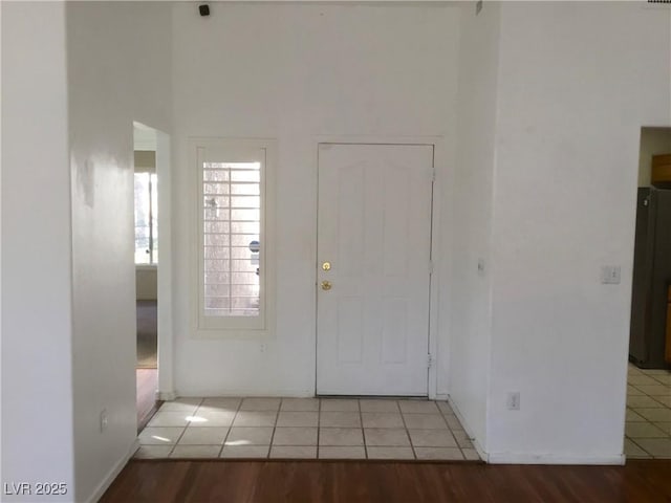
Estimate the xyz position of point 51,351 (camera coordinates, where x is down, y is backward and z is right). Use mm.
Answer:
(449, -2318, -1271)

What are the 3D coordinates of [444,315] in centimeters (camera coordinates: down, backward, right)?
(50, -405, 85)

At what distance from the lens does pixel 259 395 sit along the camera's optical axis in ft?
13.4

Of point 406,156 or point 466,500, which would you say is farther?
point 406,156

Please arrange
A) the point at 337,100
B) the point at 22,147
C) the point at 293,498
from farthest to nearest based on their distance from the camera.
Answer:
the point at 337,100 → the point at 293,498 → the point at 22,147

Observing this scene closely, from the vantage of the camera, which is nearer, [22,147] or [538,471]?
[22,147]

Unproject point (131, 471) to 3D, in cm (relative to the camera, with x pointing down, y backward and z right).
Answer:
(124, -292, -115)

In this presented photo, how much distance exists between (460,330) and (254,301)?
1583 mm

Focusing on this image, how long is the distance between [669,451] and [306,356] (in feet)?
8.23

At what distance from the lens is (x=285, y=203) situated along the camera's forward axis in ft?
13.1

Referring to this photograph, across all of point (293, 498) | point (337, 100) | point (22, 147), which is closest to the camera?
point (22, 147)

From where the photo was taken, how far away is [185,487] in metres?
2.76

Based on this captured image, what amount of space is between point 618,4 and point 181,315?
11.7 ft

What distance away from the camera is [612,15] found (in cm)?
292

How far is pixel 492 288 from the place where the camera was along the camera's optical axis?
119 inches

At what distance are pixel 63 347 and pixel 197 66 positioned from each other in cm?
240

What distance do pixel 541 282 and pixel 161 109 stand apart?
278 cm

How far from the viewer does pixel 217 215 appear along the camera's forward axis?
399cm

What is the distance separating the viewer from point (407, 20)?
12.7 feet

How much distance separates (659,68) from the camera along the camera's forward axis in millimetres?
2939

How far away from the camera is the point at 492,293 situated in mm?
3020

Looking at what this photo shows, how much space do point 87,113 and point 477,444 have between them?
2.89 metres

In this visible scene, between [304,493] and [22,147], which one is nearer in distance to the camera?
[22,147]
